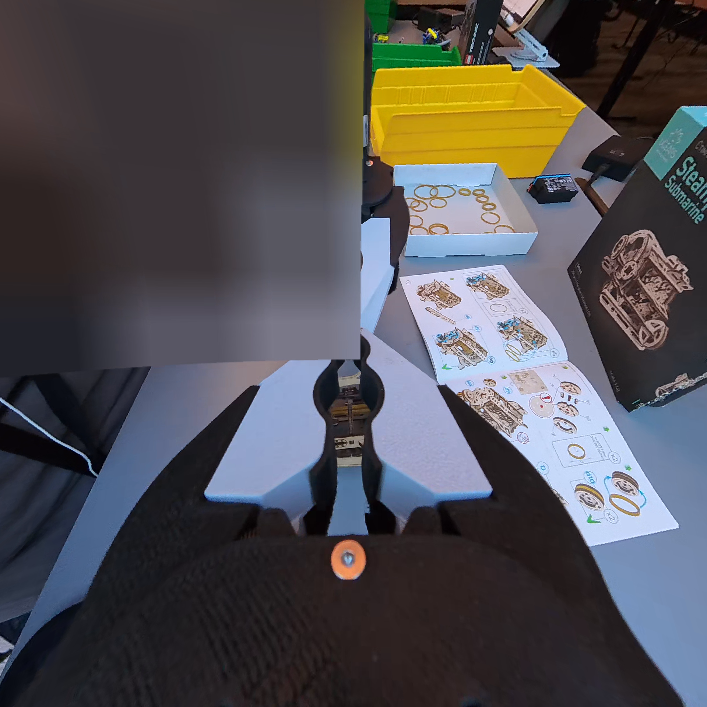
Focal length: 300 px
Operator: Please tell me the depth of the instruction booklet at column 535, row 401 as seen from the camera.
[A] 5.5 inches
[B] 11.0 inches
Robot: [B] 11.0 inches
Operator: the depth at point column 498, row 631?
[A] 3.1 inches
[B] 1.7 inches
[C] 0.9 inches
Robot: [B] 1.7 inches
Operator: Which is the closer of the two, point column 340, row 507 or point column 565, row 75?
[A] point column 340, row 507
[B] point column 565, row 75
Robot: [A] point column 340, row 507
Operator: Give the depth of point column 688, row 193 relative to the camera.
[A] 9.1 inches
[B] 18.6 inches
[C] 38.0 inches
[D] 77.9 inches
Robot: [A] 9.1 inches
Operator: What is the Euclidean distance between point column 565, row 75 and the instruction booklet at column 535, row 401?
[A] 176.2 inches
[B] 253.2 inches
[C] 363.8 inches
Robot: [A] 176.2 inches
